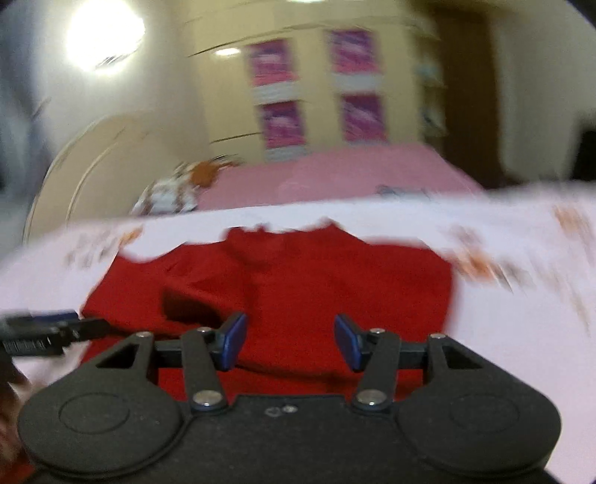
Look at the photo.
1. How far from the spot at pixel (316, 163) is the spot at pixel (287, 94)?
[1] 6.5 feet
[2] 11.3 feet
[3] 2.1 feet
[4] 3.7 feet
4
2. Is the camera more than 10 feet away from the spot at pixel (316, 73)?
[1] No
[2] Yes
1
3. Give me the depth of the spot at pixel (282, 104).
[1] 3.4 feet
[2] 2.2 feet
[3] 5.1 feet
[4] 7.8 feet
4
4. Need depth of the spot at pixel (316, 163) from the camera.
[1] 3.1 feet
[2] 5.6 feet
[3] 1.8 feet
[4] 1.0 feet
2
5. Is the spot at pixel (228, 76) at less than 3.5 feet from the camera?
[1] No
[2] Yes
1
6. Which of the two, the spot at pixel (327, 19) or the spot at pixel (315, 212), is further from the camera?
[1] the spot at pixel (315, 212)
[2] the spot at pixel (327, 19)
2
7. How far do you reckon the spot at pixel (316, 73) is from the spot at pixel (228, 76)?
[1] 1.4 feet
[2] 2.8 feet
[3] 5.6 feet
2
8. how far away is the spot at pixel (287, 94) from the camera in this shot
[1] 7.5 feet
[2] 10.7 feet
1
